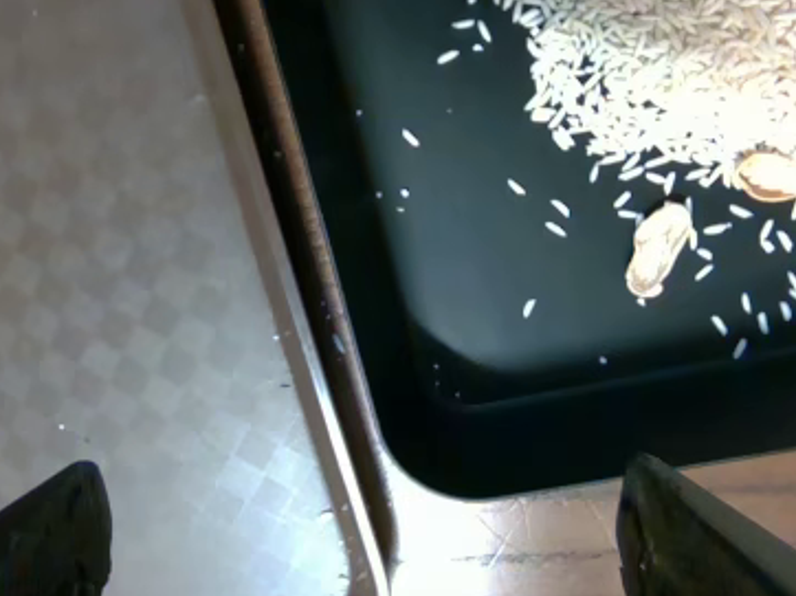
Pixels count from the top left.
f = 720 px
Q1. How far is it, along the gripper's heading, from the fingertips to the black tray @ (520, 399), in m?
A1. 0.11 meters

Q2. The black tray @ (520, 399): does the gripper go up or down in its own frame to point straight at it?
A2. down

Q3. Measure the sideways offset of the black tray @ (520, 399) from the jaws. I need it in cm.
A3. right by 5 centimeters

